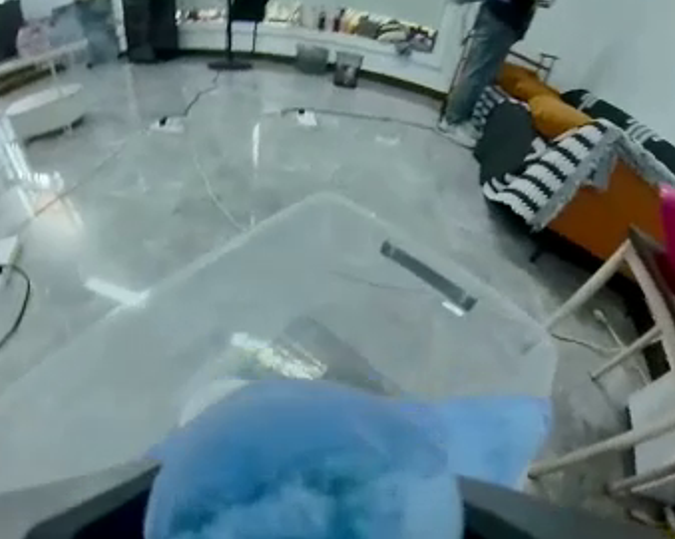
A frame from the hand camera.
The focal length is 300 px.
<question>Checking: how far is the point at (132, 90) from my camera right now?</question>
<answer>170.5 cm</answer>
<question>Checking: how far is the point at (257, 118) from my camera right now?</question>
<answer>148.5 cm</answer>
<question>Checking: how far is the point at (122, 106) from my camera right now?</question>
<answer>145.0 cm</answer>
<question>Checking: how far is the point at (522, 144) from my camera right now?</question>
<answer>119.1 cm</answer>
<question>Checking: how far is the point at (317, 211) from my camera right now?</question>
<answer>47.9 cm</answer>
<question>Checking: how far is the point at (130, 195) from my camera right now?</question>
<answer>84.7 cm</answer>
